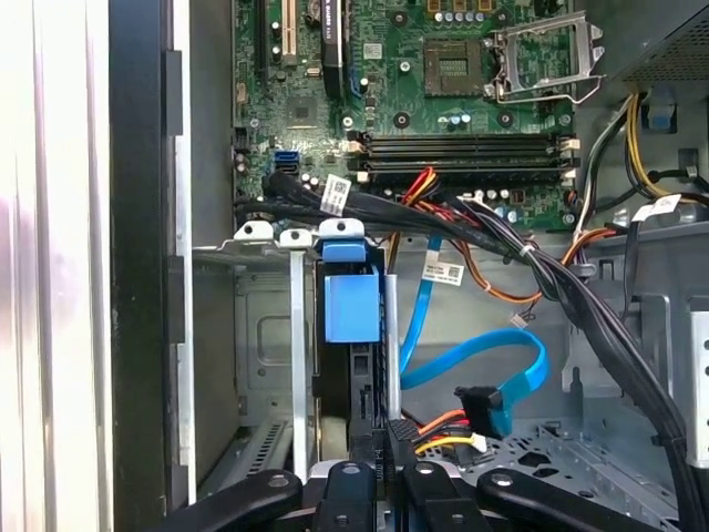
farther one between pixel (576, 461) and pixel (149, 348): Pixel (576, 461)
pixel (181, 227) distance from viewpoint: 6.3 inches
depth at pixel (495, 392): 5.0 inches
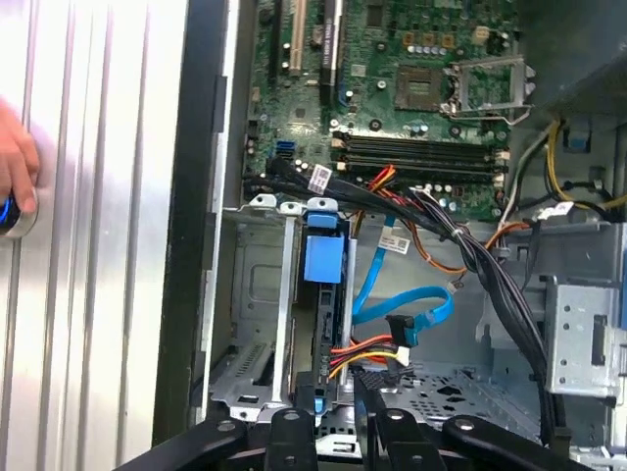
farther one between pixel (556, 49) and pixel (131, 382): Pixel (131, 382)
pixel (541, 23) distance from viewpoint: 13.1 inches
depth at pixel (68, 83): 15.3 inches
